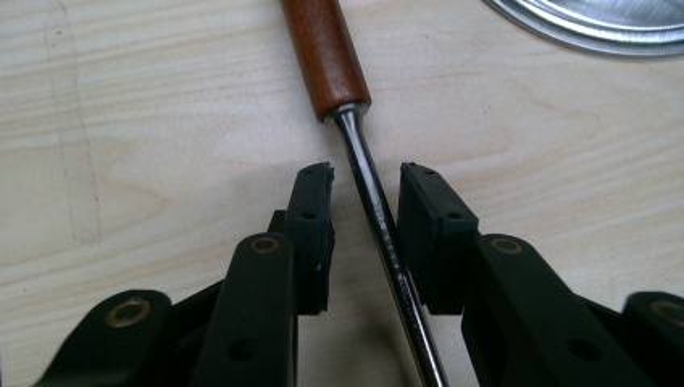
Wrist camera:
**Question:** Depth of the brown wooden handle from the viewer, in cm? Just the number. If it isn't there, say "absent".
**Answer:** 10.2

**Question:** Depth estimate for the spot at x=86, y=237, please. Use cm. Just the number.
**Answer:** 11.3

